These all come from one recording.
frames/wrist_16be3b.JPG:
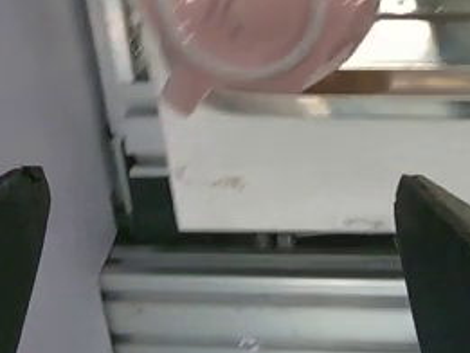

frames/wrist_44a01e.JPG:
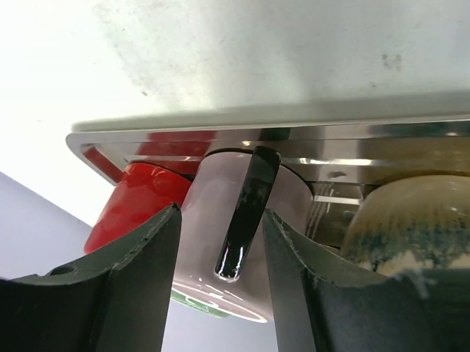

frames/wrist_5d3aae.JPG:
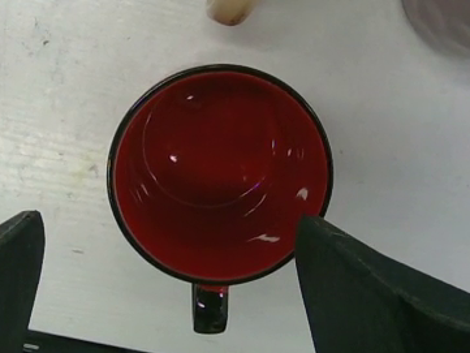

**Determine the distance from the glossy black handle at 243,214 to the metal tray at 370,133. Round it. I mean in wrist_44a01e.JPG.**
7 cm

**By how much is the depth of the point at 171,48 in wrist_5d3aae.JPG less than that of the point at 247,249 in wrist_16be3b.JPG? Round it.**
11 cm

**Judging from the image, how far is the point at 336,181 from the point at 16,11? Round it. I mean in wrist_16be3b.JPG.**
16 cm

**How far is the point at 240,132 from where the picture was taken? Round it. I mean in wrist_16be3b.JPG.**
34 cm

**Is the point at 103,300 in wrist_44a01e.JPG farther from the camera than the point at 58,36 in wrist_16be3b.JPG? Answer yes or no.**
no

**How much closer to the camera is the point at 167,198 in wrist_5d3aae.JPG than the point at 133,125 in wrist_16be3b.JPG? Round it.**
9 cm

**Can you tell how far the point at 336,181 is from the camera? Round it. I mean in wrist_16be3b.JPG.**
34 cm

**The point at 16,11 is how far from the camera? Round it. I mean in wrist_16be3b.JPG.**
31 cm

